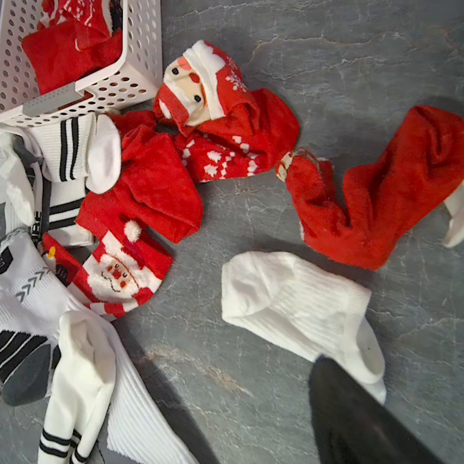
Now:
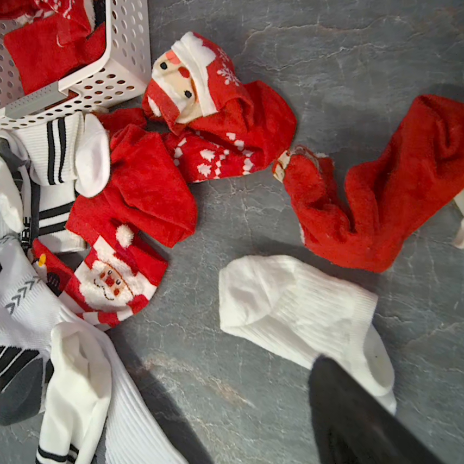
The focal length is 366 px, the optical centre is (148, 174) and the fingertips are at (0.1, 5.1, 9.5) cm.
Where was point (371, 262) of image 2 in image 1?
[366, 258]
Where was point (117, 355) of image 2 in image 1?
[121, 344]
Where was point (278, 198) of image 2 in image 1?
[280, 198]
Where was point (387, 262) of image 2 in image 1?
[380, 259]
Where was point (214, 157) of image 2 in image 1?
[221, 159]
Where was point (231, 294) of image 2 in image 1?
[233, 286]
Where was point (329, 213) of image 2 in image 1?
[327, 209]
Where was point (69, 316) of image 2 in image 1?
[76, 305]
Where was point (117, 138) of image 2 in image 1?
[128, 138]
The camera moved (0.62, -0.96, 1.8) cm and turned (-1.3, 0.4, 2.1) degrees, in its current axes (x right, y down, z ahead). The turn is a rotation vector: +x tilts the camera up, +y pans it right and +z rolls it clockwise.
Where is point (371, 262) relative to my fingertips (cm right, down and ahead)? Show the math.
In image 1: (366, 258)
Lens distortion: small
Corrected for the turn = (366, 258) rotated by (1.3, -0.4, -2.1) degrees = (364, 241)
Disparity in y = 241 − 262 = -21 px
Pixels from centre = 241 − 174 = 67 px
Depth = (focal length × move down − pixels from centre × move ahead) / disparity = (366 × (-0.96) − 67 × 1.8) / (-21) = (-351.36 − 120.6) / (-21) = -471.96 / (-21) = 22.5 cm
Right of the camera ≈ 13.7 cm
Down from the camera ≈ 5.1 cm
From the fingertips = (right, down, depth) − fingertips = (13.7, 5.1, 22.5) − (0.1, 5.1, 9.5) = (13.6, 0.0, 13.0) cm
Between the fingers? no
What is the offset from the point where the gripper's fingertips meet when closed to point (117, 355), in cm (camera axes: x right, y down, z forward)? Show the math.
In image 1: (121, 344)
Lens distortion: small
Corrected for the turn = (121, 344) rotated by (1.3, -0.4, -2.1) degrees = (125, 335)
Disparity in y = 335 − 355 = -20 px
Pixels from centre = 335 − 174 = 161 px
Depth = (focal length × move down − pixels from centre × move ahead) / disparity = (366 × (-0.96) − 161 × 1.8) / (-20) = (-351.36 − 289.8) / (-20) = -641.16 / (-20) = 32.1 cm
Right of the camera ≈ -2.8 cm
Down from the camera ≈ 14.8 cm
From the fingertips = (right, down, depth) − fingertips = (-2.8, 14.8, 32.1) − (0.1, 5.1, 9.5) = (-2.9, 9.7, 22.6) cm
Between the fingers? no
